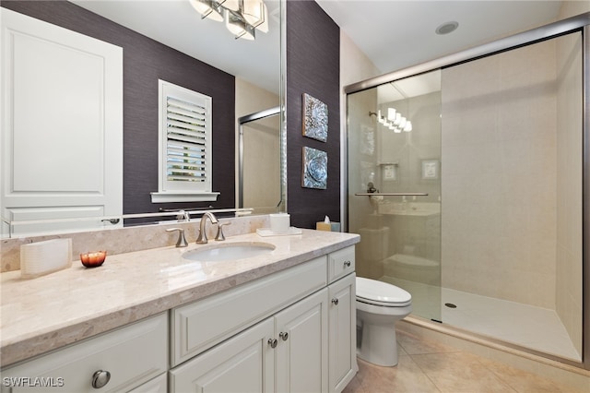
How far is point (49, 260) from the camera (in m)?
0.70
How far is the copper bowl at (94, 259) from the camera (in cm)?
78.2
